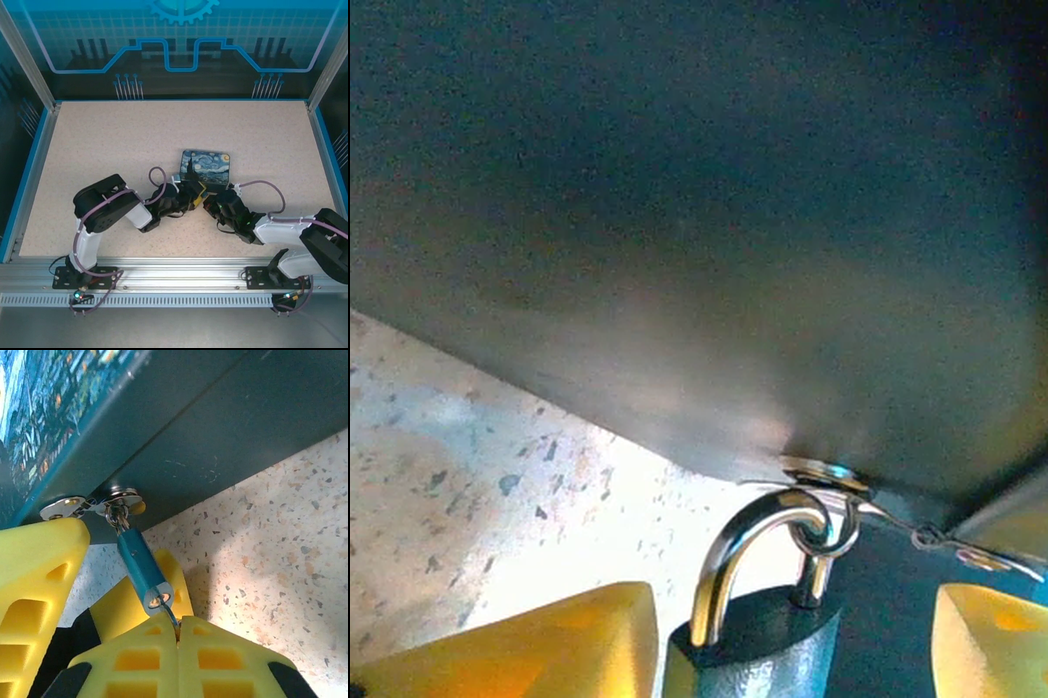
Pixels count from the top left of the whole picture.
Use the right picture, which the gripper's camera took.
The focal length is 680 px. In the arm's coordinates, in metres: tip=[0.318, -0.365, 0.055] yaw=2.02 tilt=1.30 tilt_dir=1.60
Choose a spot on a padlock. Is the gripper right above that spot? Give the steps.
Padlock: pixel (752, 683)
Going straight down, the gripper lands at: (792, 618)
Offset right in the image ≈ -0.010 m
Offset up in the image ≈ 0.004 m
Image right, in the arm's axes = (cos(yaw), sin(yaw)) = (cos(2.02), sin(2.02)) = (-0.434, 0.901)
Image up, in the arm's axes = (-sin(yaw), cos(yaw)) = (-0.901, -0.434)
Move = offset right × image right + offset up × image up = -0.010 × (-0.434, 0.901) + 0.004 × (-0.901, -0.434) = (0.001, -0.011) m
Goal = tip + move = (0.318, -0.365) + (0.001, -0.011) = (0.319, -0.376) m
Distance to move = √(0.001² + (-0.011)²) = 0.011 m
Lined up (within 0.02 m)? 0.011 < 0.02, so yes
